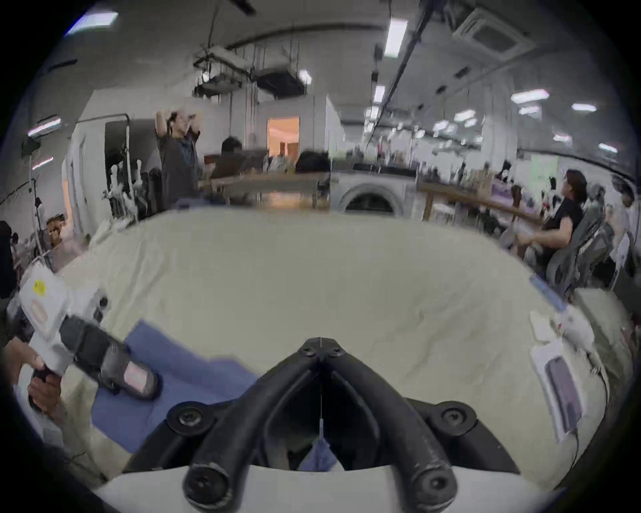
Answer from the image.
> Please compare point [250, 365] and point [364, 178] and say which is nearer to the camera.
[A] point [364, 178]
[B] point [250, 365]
[B] point [250, 365]
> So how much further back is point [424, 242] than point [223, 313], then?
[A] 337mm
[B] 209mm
[A] 337mm
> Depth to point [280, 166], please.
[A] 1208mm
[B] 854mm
[A] 1208mm
